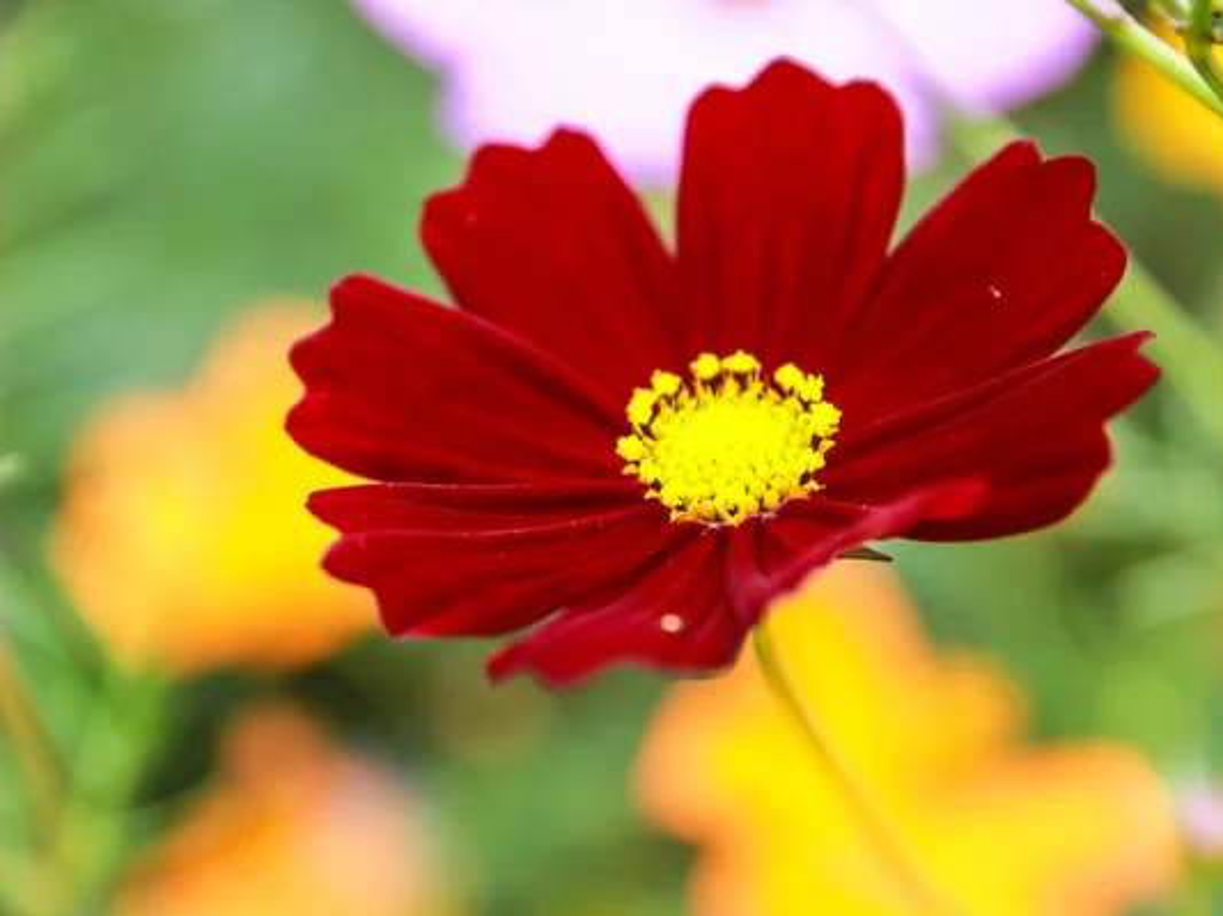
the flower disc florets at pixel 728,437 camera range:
21.3 cm
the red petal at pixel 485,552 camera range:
19.0 cm
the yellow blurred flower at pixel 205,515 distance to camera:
32.1 cm
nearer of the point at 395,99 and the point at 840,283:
the point at 840,283
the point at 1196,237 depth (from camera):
39.5 cm
